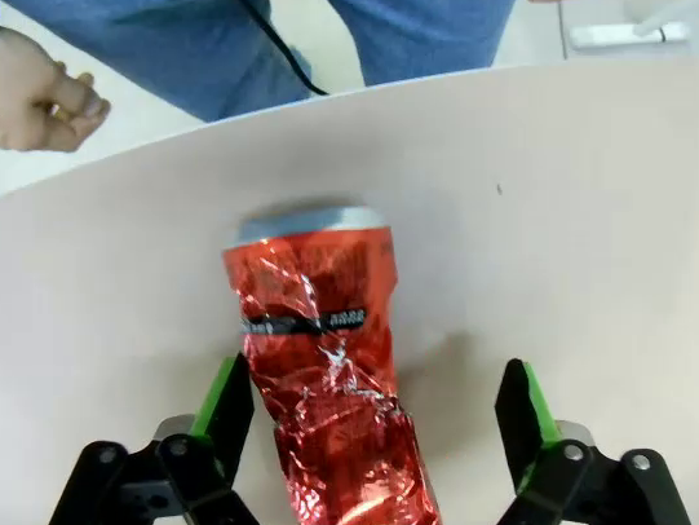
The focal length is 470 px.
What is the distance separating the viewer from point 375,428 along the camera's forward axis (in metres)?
0.12

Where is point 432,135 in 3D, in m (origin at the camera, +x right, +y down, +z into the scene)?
(0.030, -0.046, 0.165)

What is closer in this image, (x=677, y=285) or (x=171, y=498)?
(x=171, y=498)

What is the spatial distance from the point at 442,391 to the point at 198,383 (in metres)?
0.09

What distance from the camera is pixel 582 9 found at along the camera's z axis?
101.7 centimetres

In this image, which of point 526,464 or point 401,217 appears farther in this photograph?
point 401,217

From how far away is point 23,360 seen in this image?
160 mm

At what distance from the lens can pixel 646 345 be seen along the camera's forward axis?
0.18 metres

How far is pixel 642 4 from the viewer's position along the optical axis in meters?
1.02

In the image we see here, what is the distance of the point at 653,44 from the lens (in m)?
1.01

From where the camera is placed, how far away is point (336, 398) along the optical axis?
125mm

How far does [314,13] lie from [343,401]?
107.6cm

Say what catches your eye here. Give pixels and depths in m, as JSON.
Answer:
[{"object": "crumpled red can", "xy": [322, 367], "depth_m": 0.125}]

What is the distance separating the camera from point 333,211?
0.12m

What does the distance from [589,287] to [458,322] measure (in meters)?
0.06

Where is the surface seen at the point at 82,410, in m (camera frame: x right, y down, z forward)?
(-0.109, 0.061, 0.163)

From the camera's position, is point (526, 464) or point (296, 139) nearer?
point (526, 464)

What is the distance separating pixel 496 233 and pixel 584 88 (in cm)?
7.4
